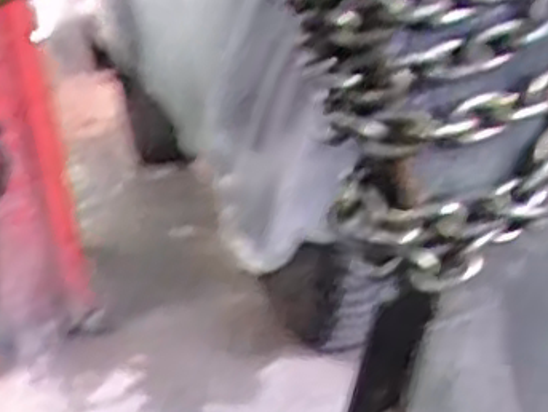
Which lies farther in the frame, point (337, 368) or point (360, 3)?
point (337, 368)

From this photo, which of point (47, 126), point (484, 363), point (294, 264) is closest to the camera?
point (484, 363)

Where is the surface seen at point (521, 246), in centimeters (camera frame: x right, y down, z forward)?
(16.9, 2.8, 66.1)

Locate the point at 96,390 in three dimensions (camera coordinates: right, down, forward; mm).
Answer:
(-374, 389, 2025)

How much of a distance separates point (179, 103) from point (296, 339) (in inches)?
42.76

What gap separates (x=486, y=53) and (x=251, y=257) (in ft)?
4.986

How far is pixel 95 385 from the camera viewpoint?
2.034 m

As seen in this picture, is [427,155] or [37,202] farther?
[37,202]

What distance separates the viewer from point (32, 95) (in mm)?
2159

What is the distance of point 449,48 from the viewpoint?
2.036 ft

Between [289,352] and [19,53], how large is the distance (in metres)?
0.892

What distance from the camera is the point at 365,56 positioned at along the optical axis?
604mm

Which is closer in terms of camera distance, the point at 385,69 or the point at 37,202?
the point at 385,69

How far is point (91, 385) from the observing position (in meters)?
2.029

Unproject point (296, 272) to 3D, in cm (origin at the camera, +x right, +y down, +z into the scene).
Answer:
(4.6, 13.6, 197.0)

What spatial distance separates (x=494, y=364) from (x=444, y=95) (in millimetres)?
192

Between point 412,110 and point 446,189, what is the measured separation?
0.058 meters

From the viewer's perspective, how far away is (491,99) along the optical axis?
2.044ft

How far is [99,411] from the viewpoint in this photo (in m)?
1.941

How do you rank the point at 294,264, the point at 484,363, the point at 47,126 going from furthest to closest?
the point at 47,126 → the point at 294,264 → the point at 484,363

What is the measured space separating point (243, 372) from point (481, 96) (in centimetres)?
165.8

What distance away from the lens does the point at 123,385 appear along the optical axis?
2.069 metres

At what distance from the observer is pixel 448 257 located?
0.634 m
